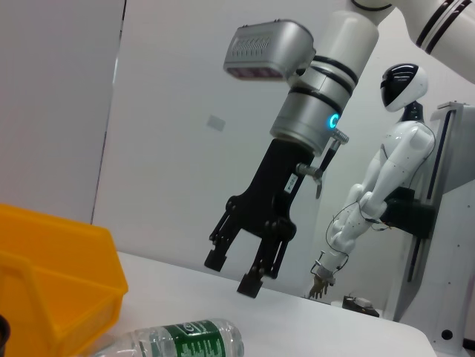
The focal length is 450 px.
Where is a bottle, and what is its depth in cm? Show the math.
Location: (215, 338)
Opposite edges: (116, 338), (241, 338)
Apparent size = 241 − 116 = 125 px
True size ≈ 12.8 cm
Distance = focal length × true size / apparent size = 450 × 12.8 / 125 = 46.1 cm
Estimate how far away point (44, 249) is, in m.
0.510
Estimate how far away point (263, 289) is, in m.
0.763
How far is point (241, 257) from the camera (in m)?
0.806
